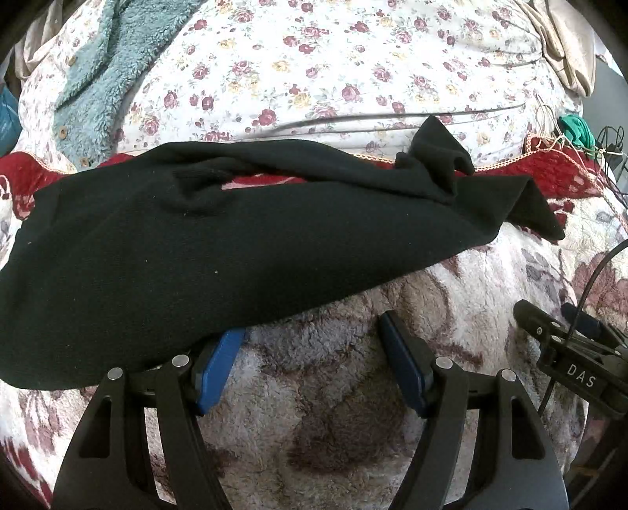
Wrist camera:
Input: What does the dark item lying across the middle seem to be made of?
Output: It seems to be made of a soft, fleece-like fabric.
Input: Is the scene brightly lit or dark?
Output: Brightly lit
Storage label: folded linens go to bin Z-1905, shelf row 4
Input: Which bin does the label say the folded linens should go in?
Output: Bin Z-1905
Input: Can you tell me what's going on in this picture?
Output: Black gripper jaws with blue pads are at the edge of a dark piece of cloth lying on a plush patterned blanket, with floral bedding and a fuzzy blue-green fabric behind it.
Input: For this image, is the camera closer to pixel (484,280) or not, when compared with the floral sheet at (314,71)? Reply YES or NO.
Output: YES.
